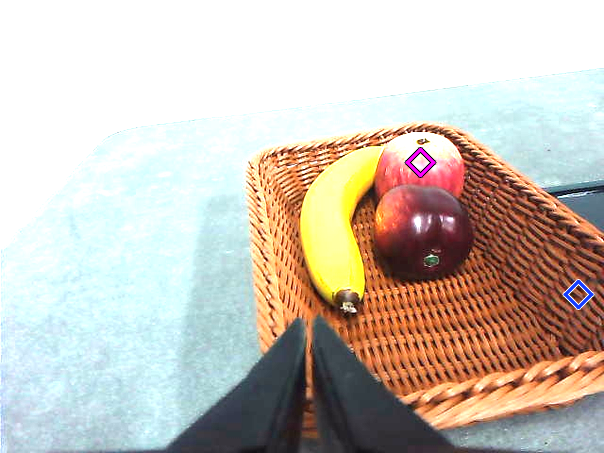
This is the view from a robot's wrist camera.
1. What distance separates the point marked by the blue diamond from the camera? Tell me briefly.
Close to 0.238 metres.
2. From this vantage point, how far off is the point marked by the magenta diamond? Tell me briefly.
About 0.316 metres.
